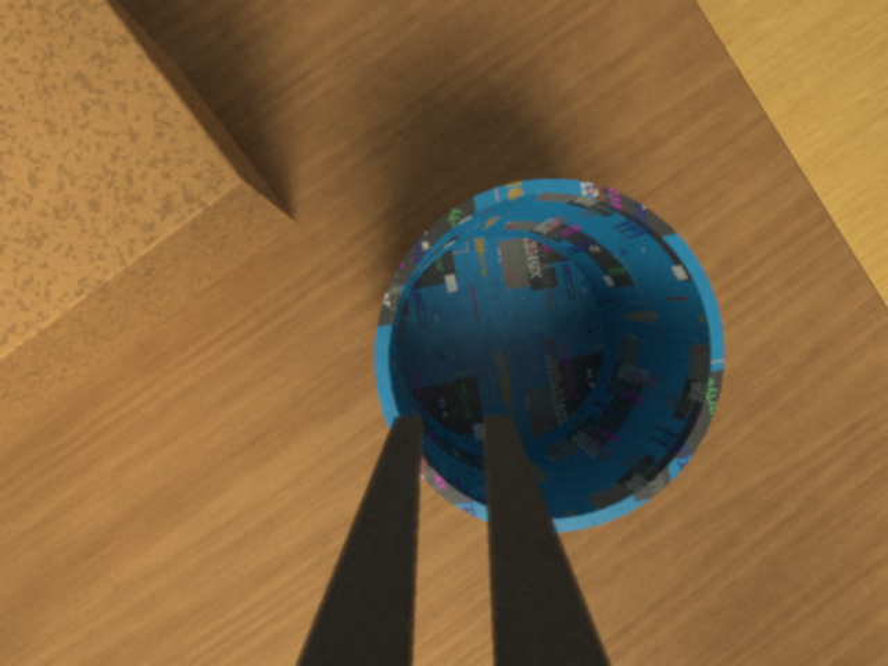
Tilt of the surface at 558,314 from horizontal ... 0°
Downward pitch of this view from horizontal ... 85°
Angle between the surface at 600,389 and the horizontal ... 87°
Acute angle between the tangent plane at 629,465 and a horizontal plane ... 89°
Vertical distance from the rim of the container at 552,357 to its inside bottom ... 11.0 centimeters
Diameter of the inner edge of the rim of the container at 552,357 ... 10.8 centimeters
